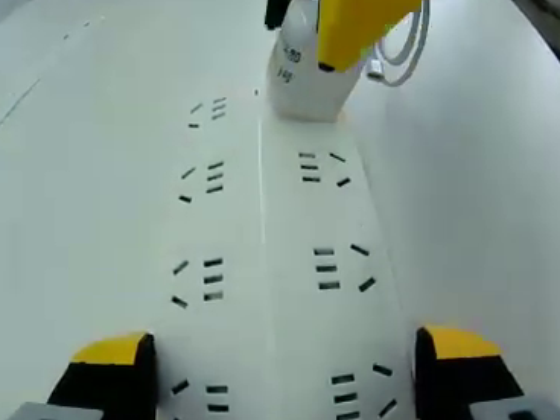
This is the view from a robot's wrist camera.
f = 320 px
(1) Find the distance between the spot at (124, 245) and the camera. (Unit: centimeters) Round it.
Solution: approximately 14 centimeters
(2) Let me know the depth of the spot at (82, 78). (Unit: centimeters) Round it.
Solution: approximately 22 centimeters
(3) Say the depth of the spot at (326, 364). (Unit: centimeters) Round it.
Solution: approximately 9 centimeters
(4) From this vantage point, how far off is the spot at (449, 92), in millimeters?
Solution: approximately 184 millimeters
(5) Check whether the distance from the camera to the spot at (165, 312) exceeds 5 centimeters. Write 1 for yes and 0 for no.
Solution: 1
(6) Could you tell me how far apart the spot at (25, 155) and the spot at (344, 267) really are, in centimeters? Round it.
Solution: approximately 23 centimeters
